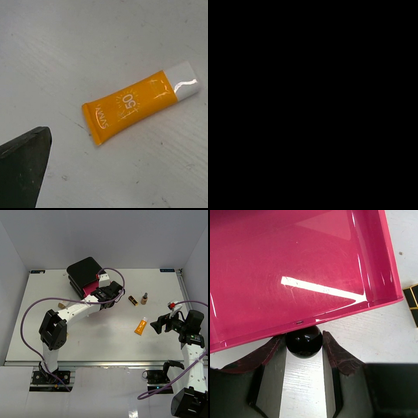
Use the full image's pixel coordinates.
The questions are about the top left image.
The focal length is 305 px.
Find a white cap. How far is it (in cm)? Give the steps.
Location: (183, 81)
Edge pixels: (175, 65), (190, 95)
Size in the image = √((190 - 175)² + (95 - 65)²) = 34 px
True size ≈ 3.3 cm
Distance = focal length · true size / size in the image = 305 · 3.3 / 34 = 29.6 cm
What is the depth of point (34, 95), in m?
0.325
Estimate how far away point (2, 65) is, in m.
0.339
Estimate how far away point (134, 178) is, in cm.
29.0
